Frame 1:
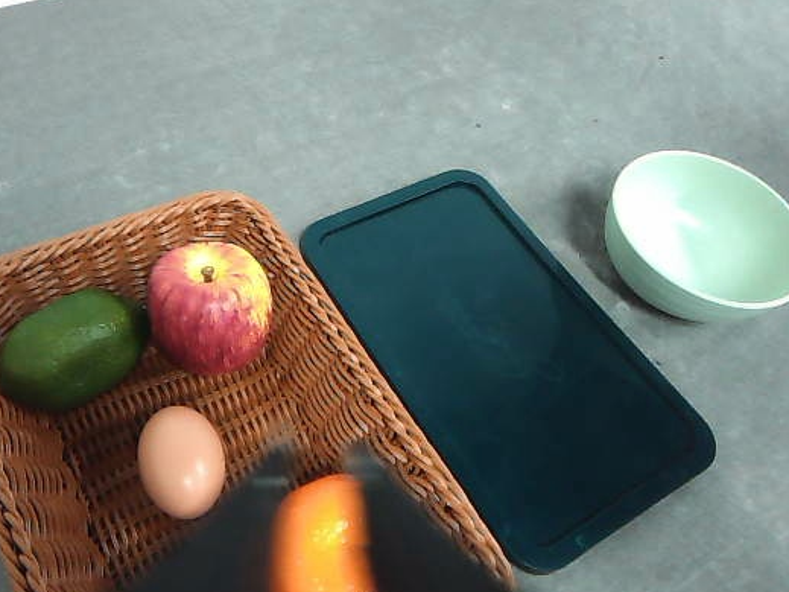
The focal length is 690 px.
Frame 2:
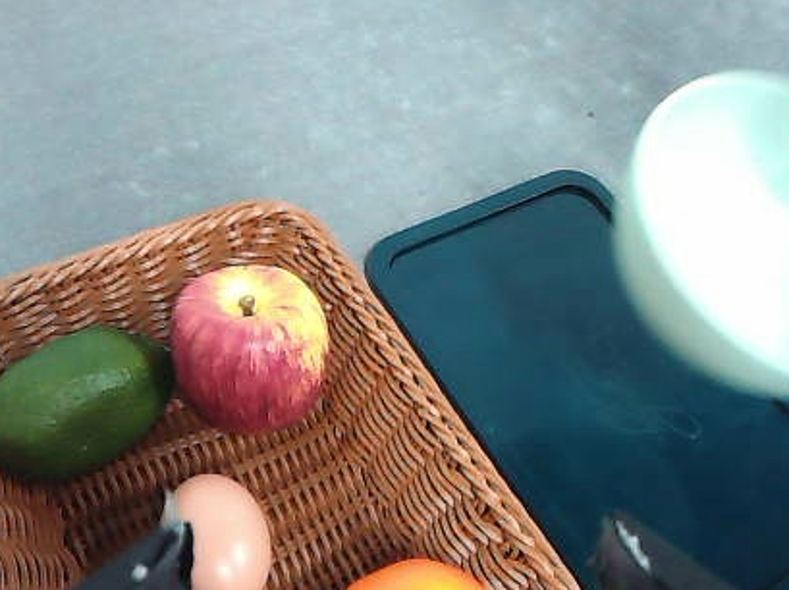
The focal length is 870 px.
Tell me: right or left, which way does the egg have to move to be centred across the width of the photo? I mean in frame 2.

right

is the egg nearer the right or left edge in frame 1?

left

